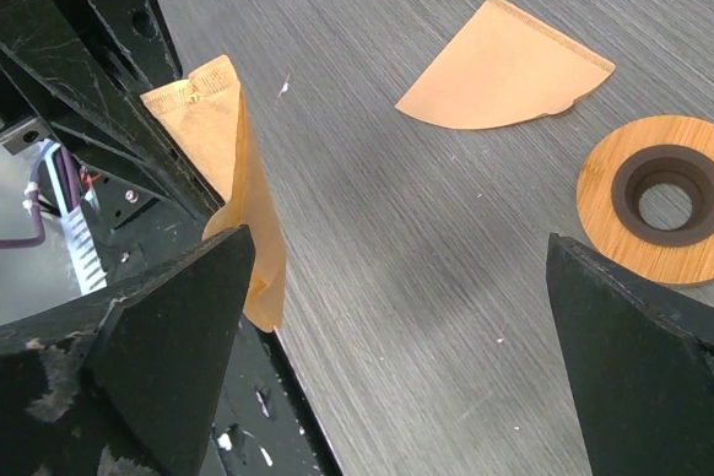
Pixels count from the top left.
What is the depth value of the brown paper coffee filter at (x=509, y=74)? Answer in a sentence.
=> The camera's distance to the brown paper coffee filter at (x=509, y=74) comes out to 38.1cm.
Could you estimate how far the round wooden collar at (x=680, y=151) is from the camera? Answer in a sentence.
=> In this image, the depth of the round wooden collar is roughly 30.1cm.
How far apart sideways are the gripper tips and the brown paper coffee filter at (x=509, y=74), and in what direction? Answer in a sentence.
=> Measured left/right from the fingertips, the brown paper coffee filter at (x=509, y=74) sits 7.6cm right.
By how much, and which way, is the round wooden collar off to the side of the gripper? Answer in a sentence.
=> Measured left/right from the fingertips, the round wooden collar sits 15.9cm right.
